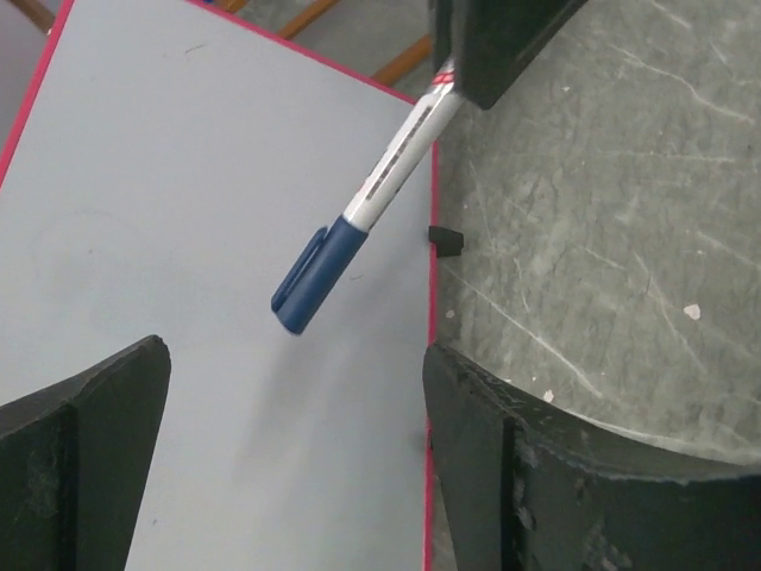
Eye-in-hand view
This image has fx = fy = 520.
How far apart are the jaw tips and the whiteboard at (x=203, y=142)? No need to be exact.
That's about 24 cm.
Which way should I jog the tool to line it up with the marker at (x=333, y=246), left or right?
My answer: right.
What's the approach distance from the fingertips to the marker? No need to be exact.
3 cm ahead.
